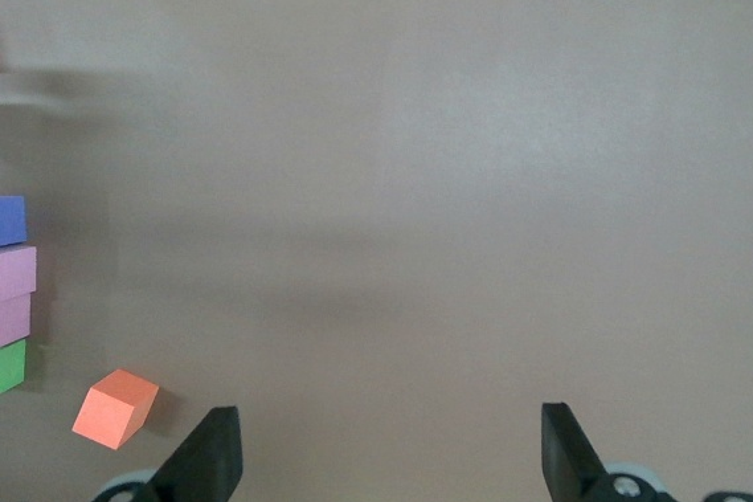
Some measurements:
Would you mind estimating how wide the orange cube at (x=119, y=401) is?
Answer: 3.0 inches
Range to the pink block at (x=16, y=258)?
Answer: 25.0 inches
